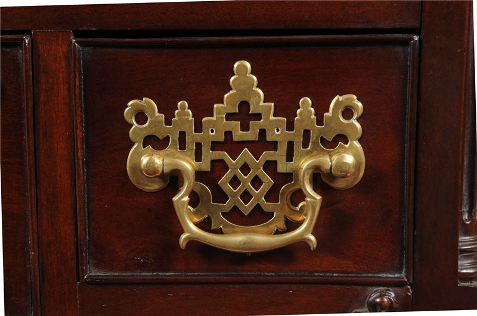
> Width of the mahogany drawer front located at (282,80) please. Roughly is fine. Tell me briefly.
Best guess: 16 centimeters.
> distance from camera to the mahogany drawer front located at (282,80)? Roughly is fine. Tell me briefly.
Maybe 37 centimeters.
